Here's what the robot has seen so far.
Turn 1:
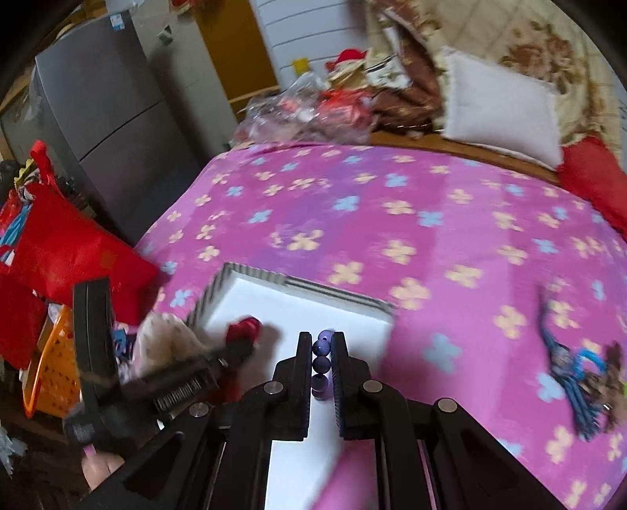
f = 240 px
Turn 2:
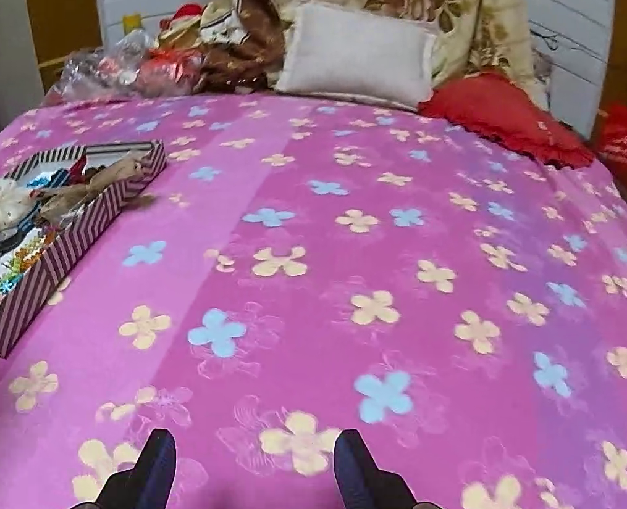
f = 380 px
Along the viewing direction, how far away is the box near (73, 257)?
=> Around 0.290m
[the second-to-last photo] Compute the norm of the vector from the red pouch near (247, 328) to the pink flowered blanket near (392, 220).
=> Around 0.252m
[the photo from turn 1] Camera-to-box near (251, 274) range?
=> Around 0.303m
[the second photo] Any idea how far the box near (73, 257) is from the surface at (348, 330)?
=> Around 0.243m
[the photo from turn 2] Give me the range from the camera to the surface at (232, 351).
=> Around 0.234m
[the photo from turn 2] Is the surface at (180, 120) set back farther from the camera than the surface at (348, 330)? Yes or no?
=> Yes
